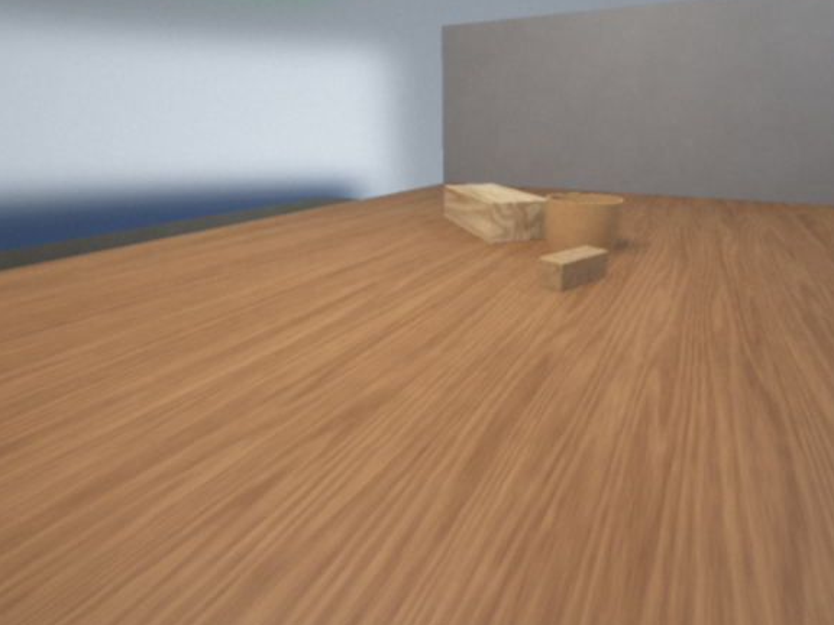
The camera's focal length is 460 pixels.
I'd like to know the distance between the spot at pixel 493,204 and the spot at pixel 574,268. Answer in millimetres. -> 148 millimeters
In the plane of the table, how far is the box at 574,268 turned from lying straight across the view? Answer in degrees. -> 35 deg
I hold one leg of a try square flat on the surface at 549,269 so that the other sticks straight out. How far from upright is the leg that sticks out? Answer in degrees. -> 89 deg
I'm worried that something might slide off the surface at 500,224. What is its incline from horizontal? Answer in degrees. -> 90 deg
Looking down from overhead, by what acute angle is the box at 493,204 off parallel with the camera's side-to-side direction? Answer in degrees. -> 76 deg
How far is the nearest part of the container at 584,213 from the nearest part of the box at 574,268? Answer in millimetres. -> 44 millimeters
